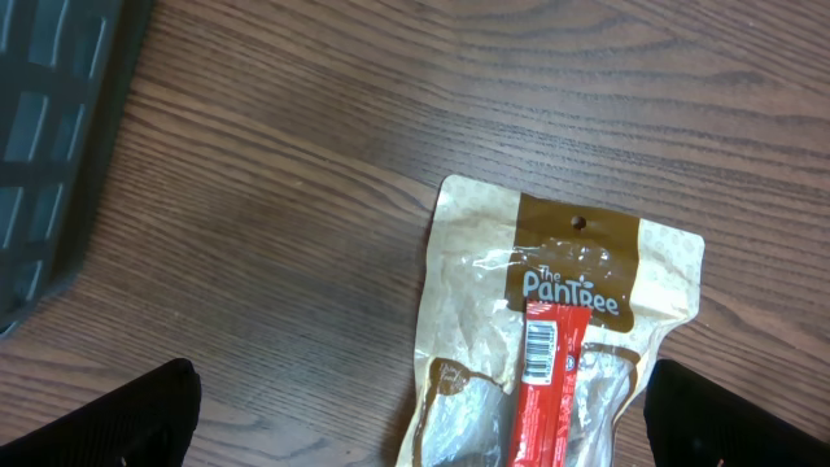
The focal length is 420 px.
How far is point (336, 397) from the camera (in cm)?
24.8
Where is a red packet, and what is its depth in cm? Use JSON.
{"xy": [554, 322], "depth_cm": 21.3}
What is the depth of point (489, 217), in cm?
22.9
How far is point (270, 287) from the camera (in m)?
0.238
